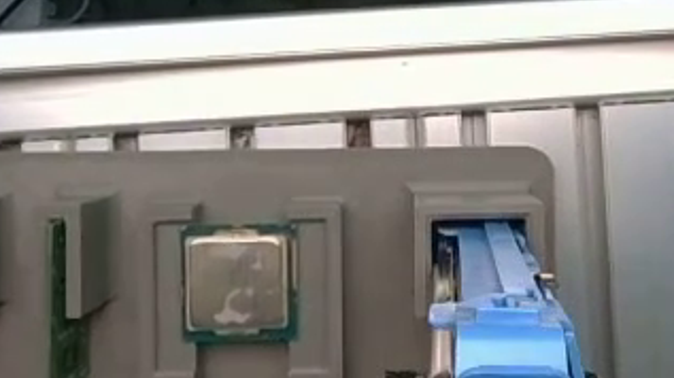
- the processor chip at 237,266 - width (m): 0.035
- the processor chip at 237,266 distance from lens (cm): 26.7
